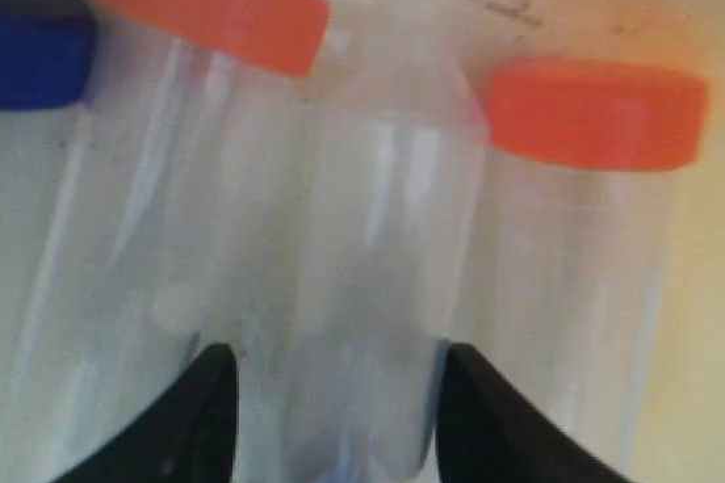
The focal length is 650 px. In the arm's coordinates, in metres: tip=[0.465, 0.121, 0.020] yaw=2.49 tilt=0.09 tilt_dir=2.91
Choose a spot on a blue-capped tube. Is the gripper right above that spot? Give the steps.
Blue-capped tube: pixel (367, 326)
Going straight down, the gripper lands at: (341, 391)
Offset right in the image ≈ 0.004 m
Offset up in the image ≈ 0.014 m
Image right, in the arm's axes = (cos(yaw), sin(yaw)) = (cos(2.49), sin(2.49)) = (-0.795, 0.606)
Image up, in the arm's axes = (-sin(yaw), cos(yaw)) = (-0.606, -0.795)
Move = offset right * image right + offset up * image up = 0.004 * (-0.795, 0.606) + 0.014 * (-0.606, -0.795) = (-0.012, -0.009) m
Target = tip + move = (0.465, 0.121) + (-0.012, -0.009) = (0.453, 0.112) m
Distance to move = sqrt((-0.012)^2 + (-0.009)^2) = 0.015 m
Lined up (within 0.02 m)? 0.015 < 0.02, so yes
